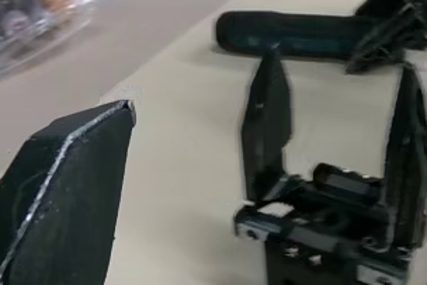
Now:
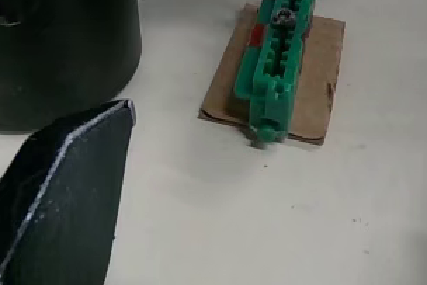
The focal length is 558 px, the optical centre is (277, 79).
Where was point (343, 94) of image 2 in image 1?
out of view
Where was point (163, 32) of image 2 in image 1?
out of view
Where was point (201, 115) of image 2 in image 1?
out of view
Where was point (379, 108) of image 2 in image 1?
out of view
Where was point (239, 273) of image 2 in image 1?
out of view
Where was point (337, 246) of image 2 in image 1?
out of view
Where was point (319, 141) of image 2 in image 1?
out of view
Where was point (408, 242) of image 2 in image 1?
out of view
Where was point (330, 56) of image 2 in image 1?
out of view
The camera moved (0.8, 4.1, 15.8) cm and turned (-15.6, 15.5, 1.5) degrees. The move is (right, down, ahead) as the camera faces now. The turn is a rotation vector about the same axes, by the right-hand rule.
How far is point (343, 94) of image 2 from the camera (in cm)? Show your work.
In image 1: out of view, so can't triangulate
Depth by eye ~ 13.4 cm
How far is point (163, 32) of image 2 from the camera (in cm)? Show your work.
In image 1: out of view, so can't triangulate
Depth by eye ~ 14.4 cm
